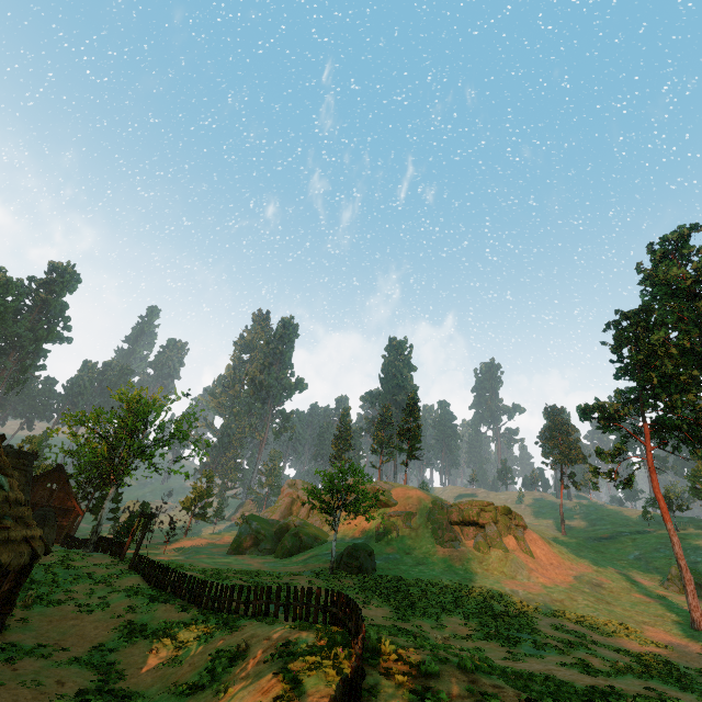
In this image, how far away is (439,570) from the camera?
120 feet

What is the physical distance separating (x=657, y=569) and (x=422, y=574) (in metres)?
34.4

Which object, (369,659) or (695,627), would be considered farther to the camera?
(695,627)

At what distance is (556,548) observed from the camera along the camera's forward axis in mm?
43750

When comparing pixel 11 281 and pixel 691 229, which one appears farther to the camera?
pixel 11 281

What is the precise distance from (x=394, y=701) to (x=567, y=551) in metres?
49.2

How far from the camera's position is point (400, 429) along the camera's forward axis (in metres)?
61.6

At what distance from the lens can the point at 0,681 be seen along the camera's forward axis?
11.7 meters

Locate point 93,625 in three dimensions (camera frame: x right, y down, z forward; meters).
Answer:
(-12.66, 13.53, 17.28)

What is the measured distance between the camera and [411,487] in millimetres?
53781

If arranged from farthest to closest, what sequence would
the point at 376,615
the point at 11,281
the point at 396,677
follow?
the point at 11,281
the point at 376,615
the point at 396,677

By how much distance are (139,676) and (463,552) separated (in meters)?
35.4

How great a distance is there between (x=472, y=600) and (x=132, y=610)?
978 inches

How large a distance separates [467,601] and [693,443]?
2687 centimetres

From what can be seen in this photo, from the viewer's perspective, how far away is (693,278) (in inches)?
1626

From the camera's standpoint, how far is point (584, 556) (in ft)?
152

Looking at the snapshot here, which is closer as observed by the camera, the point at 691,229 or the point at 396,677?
the point at 396,677

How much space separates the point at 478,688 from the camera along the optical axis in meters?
8.98

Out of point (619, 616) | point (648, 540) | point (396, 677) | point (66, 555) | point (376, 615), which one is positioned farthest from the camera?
point (648, 540)

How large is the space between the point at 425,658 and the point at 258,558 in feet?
131

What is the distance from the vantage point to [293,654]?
405 inches

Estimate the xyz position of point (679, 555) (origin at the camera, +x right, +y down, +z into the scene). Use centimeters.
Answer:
(2767, 1723, 2956)

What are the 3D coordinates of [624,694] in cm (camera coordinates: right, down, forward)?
(1161, 1459, 1489)
